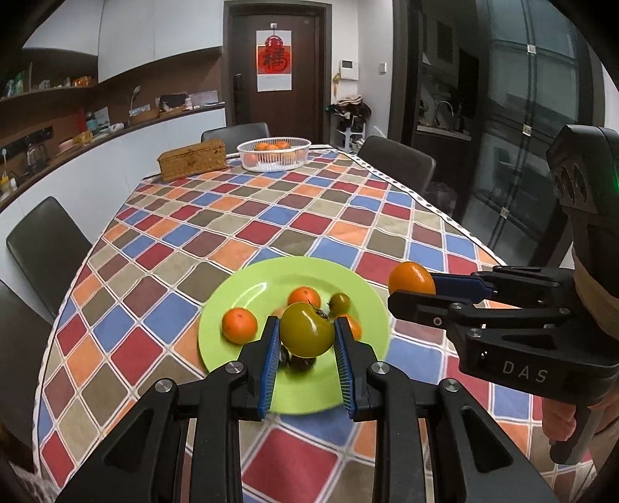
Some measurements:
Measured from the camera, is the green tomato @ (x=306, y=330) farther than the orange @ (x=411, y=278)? No
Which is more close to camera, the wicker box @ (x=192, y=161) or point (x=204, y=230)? point (x=204, y=230)
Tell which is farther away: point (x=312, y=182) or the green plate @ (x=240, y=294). point (x=312, y=182)
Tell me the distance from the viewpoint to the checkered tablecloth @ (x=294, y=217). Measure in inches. 19.1
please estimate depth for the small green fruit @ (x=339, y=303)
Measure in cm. 27.1
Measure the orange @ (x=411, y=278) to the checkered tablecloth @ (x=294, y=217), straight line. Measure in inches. 14.5
